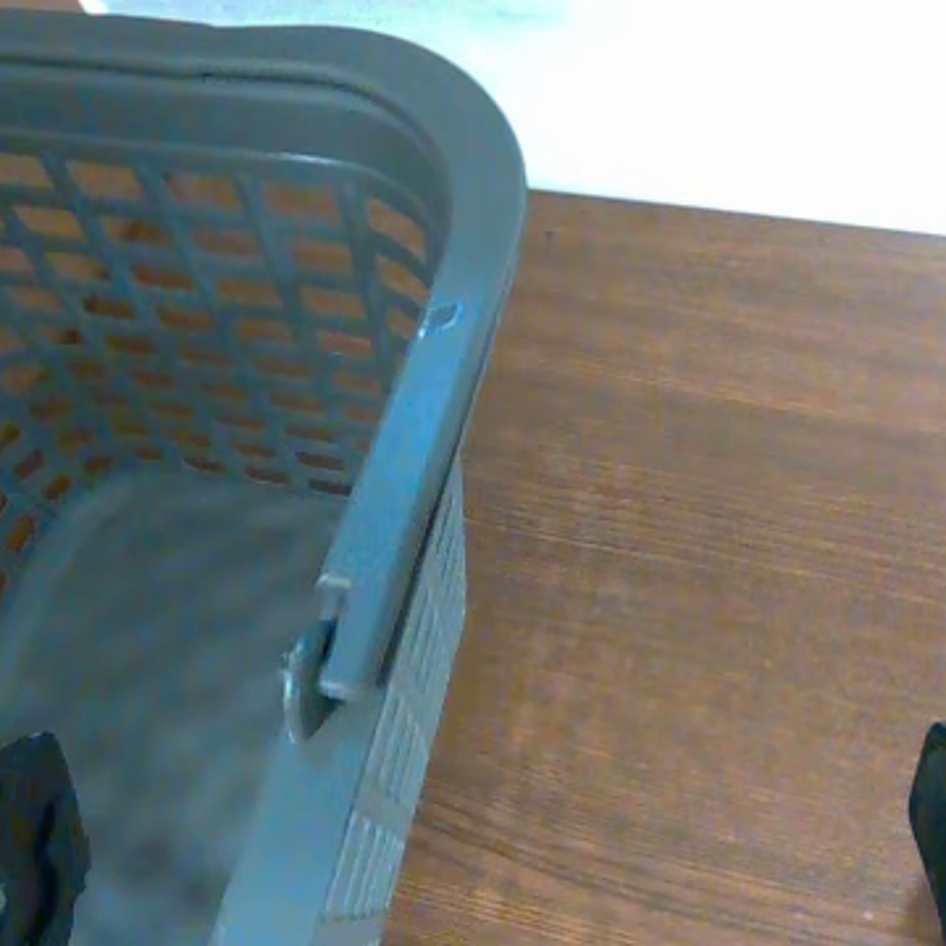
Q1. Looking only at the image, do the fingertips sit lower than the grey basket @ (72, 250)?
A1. Yes.

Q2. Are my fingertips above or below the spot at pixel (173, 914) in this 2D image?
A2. In the 2D image, the fingertips are above the spot at pixel (173, 914).

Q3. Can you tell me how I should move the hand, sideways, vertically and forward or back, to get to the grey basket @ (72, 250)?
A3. Relative to the gripper's fingertips, the grey basket is positioned 167 millimeters left, 5 millimeters up and 266 millimeters forward.

